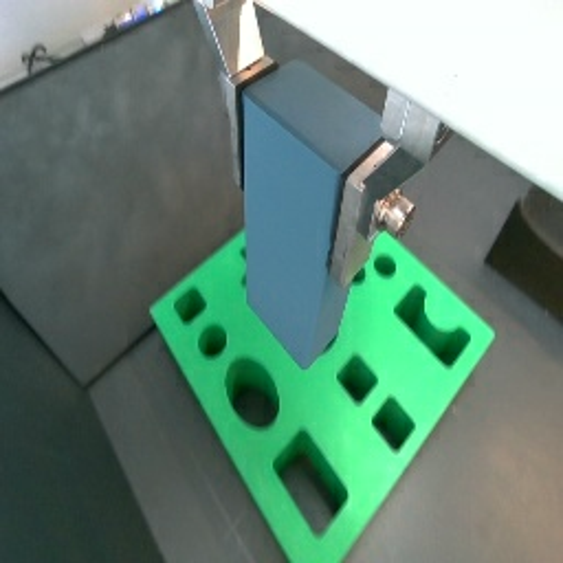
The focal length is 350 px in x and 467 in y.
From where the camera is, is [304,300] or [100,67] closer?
[304,300]

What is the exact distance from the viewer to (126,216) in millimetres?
361

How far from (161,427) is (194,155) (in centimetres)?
22.3

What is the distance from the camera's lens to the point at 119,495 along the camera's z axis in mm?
287

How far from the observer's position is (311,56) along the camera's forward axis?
457mm

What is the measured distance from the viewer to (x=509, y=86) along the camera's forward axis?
6.1 cm

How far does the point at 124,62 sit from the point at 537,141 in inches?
15.11

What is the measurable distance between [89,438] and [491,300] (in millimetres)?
426

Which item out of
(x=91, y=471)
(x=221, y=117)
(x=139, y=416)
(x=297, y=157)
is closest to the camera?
(x=297, y=157)

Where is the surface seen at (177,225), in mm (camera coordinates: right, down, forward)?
(-110, -49, 386)

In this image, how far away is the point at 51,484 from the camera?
0.23 meters

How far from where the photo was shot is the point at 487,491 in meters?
0.30

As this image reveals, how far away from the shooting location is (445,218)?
1.447ft

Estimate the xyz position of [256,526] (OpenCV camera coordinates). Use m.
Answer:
(-0.016, 0.155, 0.291)

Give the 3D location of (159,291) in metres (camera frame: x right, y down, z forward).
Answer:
(-0.128, 0.006, 0.381)

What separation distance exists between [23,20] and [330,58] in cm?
64.9

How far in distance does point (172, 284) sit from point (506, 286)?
15.00 inches

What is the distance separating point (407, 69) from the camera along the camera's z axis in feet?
0.24

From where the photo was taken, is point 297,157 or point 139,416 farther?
point 139,416

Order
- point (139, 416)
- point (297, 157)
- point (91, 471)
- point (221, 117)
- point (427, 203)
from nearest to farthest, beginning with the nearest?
point (297, 157), point (91, 471), point (139, 416), point (221, 117), point (427, 203)

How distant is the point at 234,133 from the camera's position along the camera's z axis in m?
0.15

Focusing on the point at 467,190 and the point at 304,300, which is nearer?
the point at 304,300

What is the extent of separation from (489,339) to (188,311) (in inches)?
11.36
